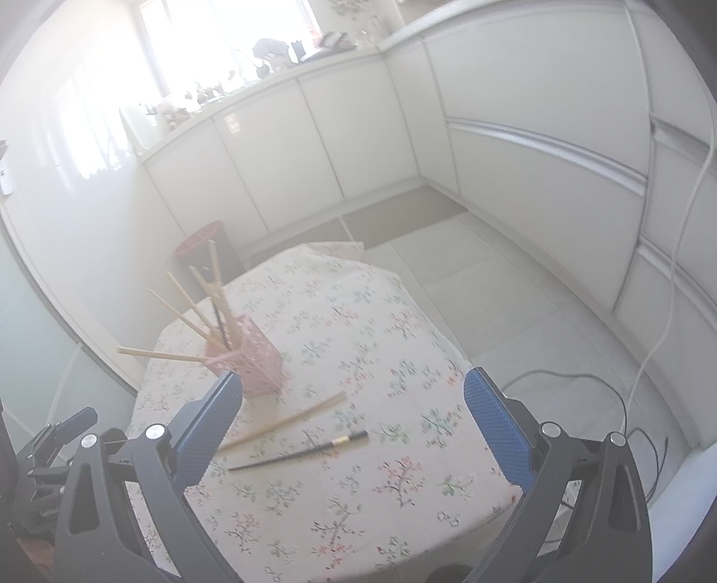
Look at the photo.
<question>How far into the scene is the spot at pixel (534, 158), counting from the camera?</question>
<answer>49.6 cm from the camera.</answer>
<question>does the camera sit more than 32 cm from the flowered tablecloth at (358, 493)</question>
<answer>Nope.</answer>
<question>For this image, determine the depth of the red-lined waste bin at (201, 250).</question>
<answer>Looks like 97.3 cm.</answer>
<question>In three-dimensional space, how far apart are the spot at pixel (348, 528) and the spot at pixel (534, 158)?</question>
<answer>Roughly 77.2 cm.</answer>
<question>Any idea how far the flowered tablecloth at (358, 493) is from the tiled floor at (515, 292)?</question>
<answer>They're about 66.8 cm apart.</answer>
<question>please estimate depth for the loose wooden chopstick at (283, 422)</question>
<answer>About 33.0 cm from the camera.</answer>
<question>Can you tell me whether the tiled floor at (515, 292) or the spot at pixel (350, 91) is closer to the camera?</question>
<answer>The tiled floor at (515, 292), it seems.</answer>
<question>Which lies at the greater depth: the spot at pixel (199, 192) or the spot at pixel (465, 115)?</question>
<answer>The spot at pixel (199, 192) lies farther out.</answer>
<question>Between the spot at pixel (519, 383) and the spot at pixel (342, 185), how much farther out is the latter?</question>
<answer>About 74.8 cm.</answer>
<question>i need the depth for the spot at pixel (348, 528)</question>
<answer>It's about 21.0 cm away.</answer>
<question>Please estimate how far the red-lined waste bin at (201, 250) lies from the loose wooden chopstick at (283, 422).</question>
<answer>89.4 cm</answer>
